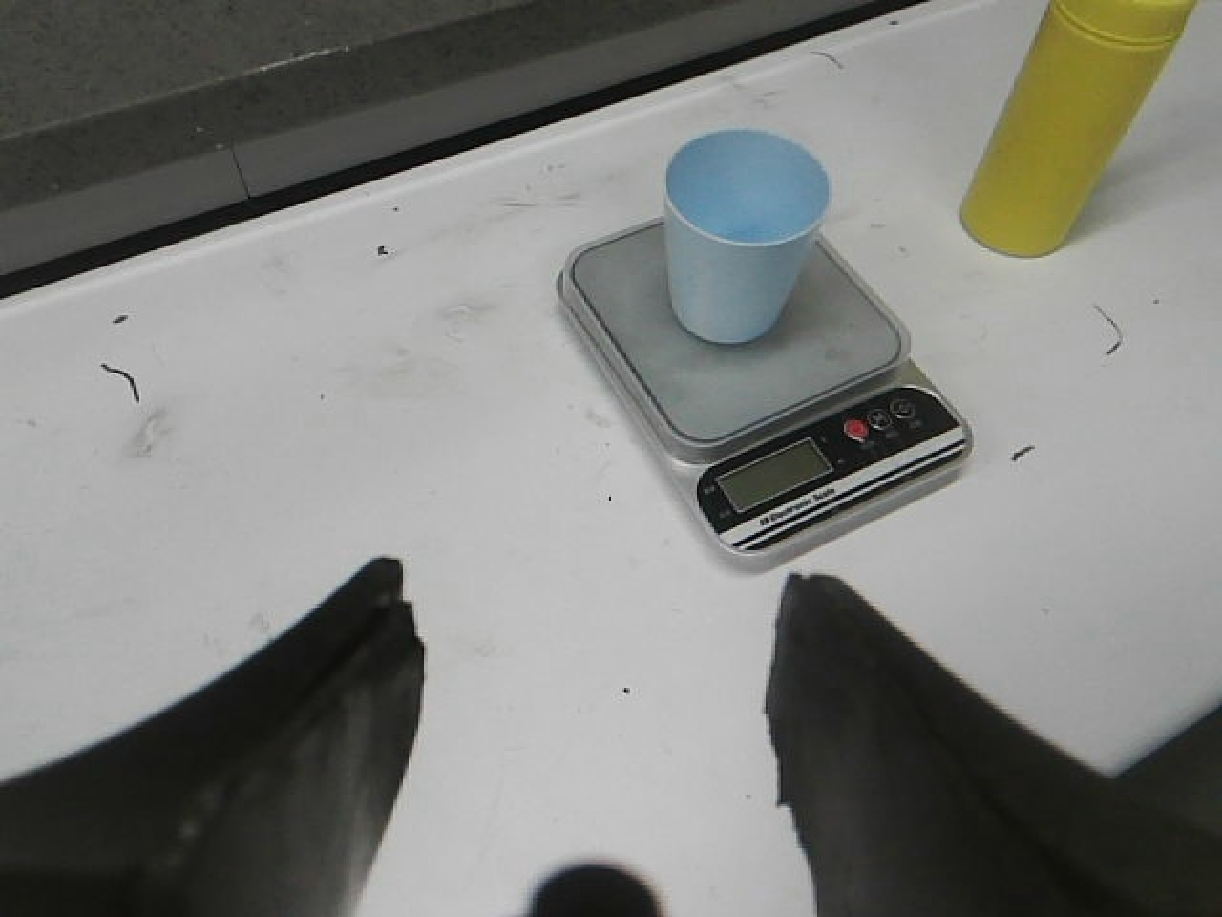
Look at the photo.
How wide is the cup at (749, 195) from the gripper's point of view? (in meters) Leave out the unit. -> 0.066
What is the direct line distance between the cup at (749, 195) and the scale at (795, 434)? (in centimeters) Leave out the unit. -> 11.9
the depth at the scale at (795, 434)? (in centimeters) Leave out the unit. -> 45.8
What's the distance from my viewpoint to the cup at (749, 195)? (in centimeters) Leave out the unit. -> 46.0
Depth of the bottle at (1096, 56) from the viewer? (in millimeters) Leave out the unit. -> 451
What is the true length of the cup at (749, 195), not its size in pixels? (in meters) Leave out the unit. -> 0.099
